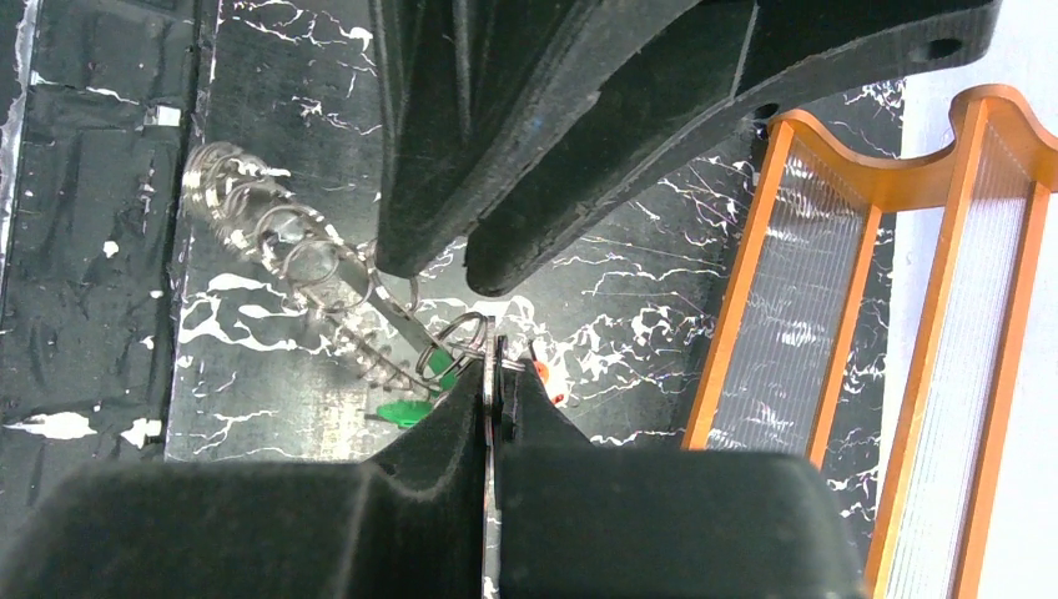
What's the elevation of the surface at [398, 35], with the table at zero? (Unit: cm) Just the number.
23

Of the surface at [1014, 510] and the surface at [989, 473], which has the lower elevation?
surface at [1014, 510]

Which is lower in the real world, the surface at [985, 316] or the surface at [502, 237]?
surface at [985, 316]

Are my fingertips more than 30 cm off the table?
no

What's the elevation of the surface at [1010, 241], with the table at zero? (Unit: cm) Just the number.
15

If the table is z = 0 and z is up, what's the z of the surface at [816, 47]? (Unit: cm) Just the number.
28

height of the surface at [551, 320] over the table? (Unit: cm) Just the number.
0

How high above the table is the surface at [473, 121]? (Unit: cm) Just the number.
25

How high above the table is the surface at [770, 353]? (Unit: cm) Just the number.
0

